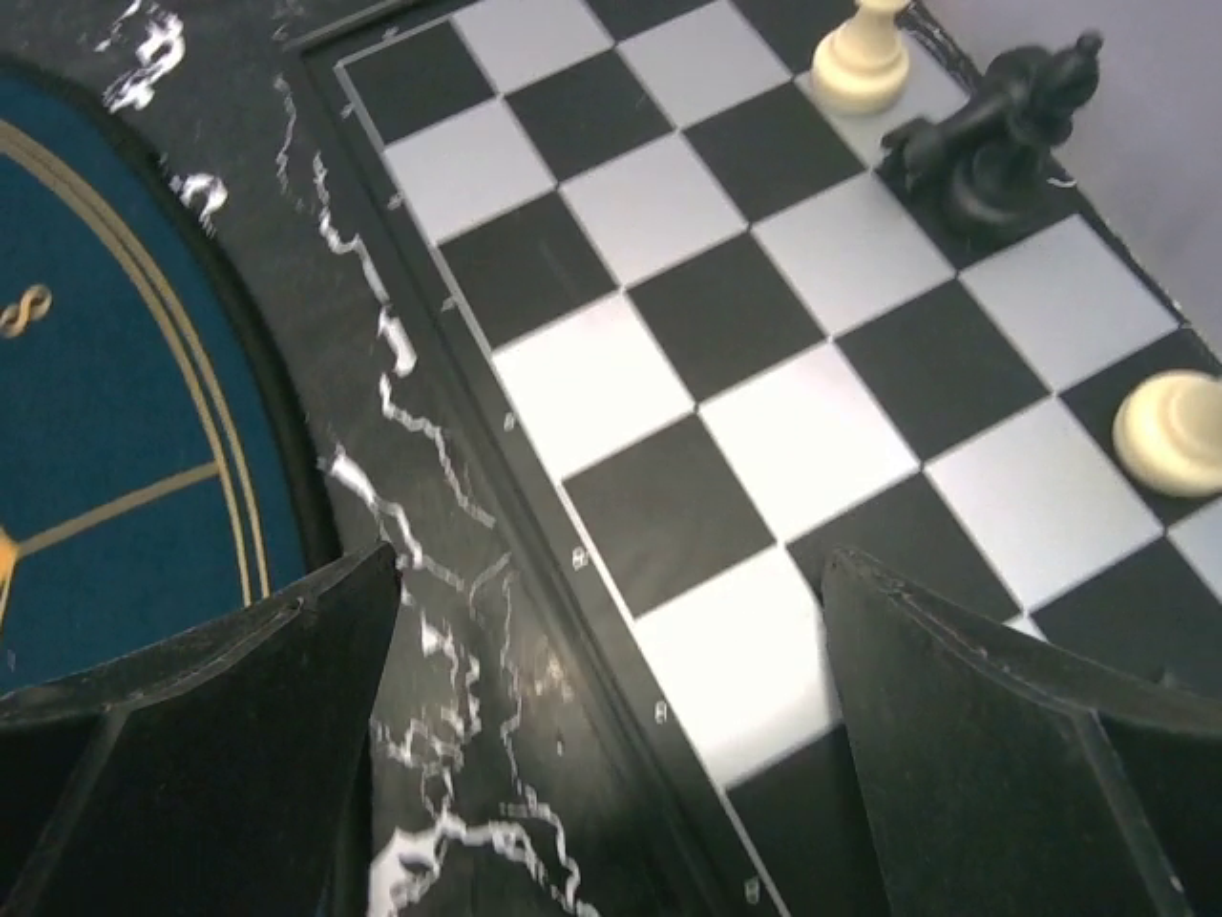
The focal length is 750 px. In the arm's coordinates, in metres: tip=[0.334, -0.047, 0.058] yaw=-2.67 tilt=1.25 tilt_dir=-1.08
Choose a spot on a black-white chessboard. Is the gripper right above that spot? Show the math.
Black-white chessboard: at (757, 371)
Spot straight below the gripper: (607, 575)
Offset right in the image ≈ 0.035 m
Offset up in the image ≈ 0.046 m
Image right, in the arm's axes = (cos(yaw), sin(yaw)) = (cos(-2.67), sin(-2.67)) = (-0.891, -0.454)
Image up, in the arm's axes = (-sin(yaw), cos(yaw)) = (0.454, -0.891)
Move = offset right · image right + offset up · image up = 0.035 · (-0.891, -0.454) + 0.046 · (0.454, -0.891) = (-0.010, -0.057) m
New position = tip + move = (0.334, -0.047) + (-0.010, -0.057) = (0.324, -0.104) m
Distance to move = √((-0.010)² + (-0.057)²) = 0.058 m
Lined up (within 0.02 m)? 0.058 ≥ 0.02, so no
